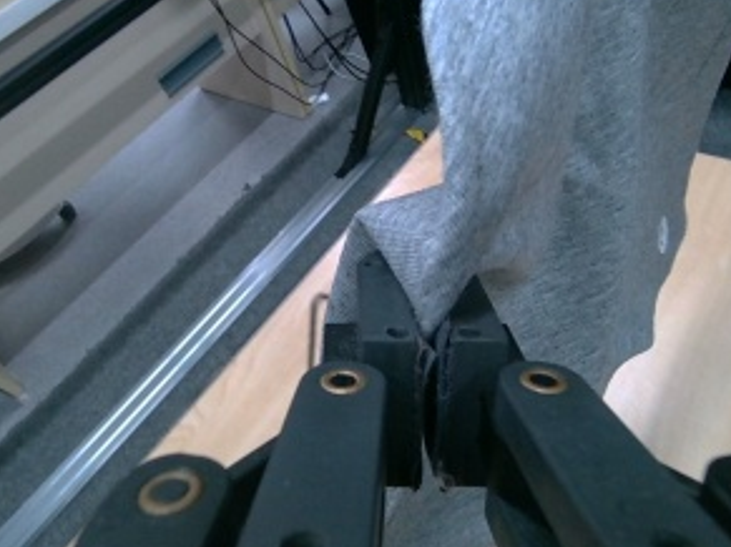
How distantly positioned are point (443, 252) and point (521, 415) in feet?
0.105

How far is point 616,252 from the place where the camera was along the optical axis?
0.149m

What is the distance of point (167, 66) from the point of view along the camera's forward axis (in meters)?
1.337

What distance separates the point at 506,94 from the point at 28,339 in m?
1.679

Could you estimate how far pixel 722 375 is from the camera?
413 mm

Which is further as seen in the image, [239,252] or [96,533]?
[239,252]

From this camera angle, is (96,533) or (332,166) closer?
(96,533)

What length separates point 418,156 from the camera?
0.642m

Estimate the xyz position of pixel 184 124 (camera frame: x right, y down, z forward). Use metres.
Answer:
(-0.638, -0.528, 1.894)

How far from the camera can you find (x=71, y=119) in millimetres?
1206

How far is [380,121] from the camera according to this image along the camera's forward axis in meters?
1.656

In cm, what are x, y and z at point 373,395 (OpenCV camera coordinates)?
(0.1, 1.5, 6.9)

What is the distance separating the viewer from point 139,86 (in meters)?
1.299

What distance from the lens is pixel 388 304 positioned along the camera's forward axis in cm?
9.1

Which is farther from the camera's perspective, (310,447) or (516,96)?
(516,96)

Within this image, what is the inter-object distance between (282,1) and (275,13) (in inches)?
1.81

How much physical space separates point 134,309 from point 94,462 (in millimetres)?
402

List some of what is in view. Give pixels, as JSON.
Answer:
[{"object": "fabric", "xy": [573, 124]}]
